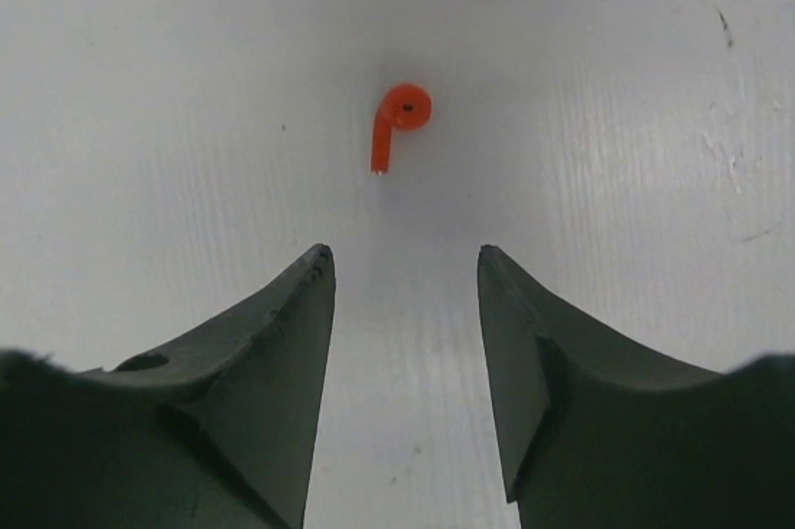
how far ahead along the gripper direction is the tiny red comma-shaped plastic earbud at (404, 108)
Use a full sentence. Looking down the gripper's axis, the fingertips are behind the tiny red comma-shaped plastic earbud at (404, 108) by 0.060 metres.
